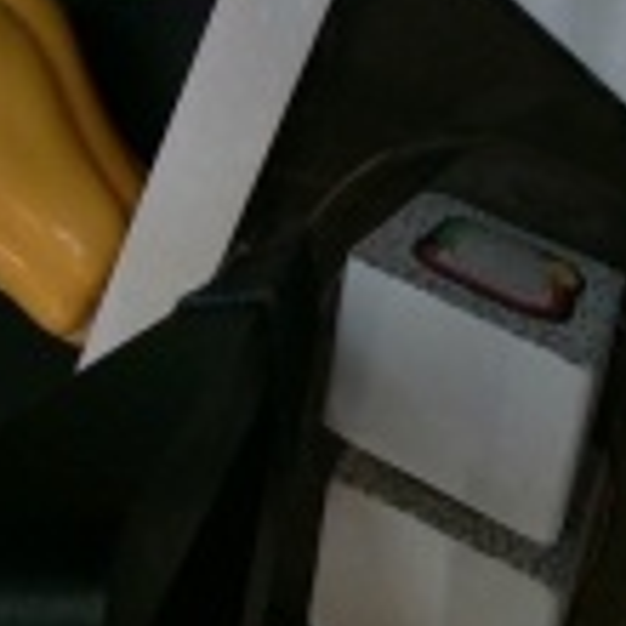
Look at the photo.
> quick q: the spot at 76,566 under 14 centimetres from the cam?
yes
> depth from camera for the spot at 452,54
0.165 metres
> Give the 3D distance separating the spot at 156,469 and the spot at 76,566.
0.010 metres
